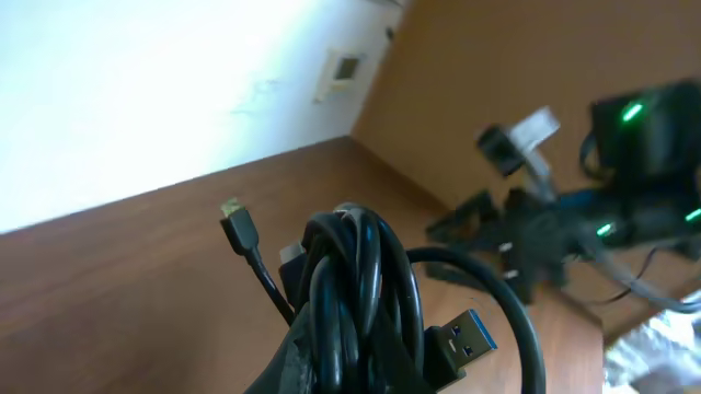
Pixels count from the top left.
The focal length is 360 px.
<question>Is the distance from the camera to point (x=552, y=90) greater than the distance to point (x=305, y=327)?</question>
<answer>Yes.</answer>
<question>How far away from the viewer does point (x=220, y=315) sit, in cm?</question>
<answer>48.4 cm.</answer>
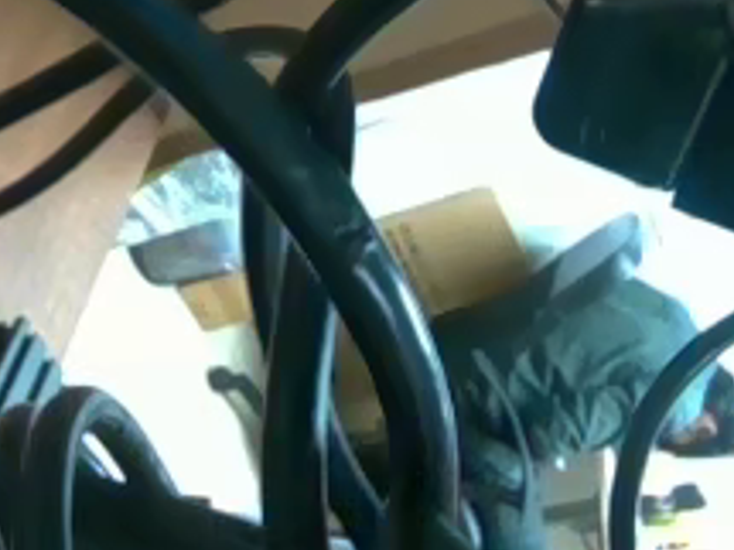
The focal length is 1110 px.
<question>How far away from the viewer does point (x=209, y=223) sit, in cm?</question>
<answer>260.4 cm.</answer>
